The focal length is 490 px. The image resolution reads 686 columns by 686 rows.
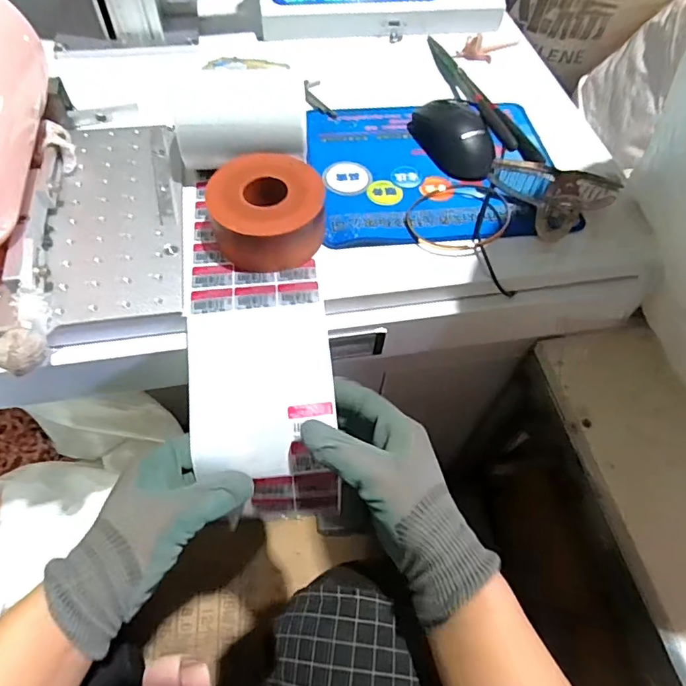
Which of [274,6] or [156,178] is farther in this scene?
[274,6]

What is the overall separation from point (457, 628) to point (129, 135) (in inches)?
21.18

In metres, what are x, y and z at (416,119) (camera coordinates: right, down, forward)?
(0.081, -0.247, 0.545)

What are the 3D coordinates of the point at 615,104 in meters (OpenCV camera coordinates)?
(0.444, -0.389, 0.804)

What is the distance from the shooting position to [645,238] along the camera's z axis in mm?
470

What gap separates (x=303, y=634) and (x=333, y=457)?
0.473 feet

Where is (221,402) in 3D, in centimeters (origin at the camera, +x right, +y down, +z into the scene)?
(-9.5, 4.6, 38.7)

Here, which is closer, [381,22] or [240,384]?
[240,384]

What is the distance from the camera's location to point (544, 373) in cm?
54.7

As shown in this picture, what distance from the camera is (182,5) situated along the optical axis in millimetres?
647

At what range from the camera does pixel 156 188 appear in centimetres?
47.1

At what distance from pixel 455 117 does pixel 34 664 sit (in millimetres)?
564

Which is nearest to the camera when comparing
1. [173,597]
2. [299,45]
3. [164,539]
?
[164,539]

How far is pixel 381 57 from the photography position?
654mm

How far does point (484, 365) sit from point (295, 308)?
0.966ft

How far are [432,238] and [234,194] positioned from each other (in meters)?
0.184

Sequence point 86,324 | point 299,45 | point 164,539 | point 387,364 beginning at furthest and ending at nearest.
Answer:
point 299,45 > point 387,364 > point 86,324 > point 164,539

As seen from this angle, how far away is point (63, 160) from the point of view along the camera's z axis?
1.545 ft

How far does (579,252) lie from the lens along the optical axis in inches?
17.82

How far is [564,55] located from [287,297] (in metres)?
0.868

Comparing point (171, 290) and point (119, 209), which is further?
point (119, 209)

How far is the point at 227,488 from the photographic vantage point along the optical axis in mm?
353

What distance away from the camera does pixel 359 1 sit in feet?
2.083
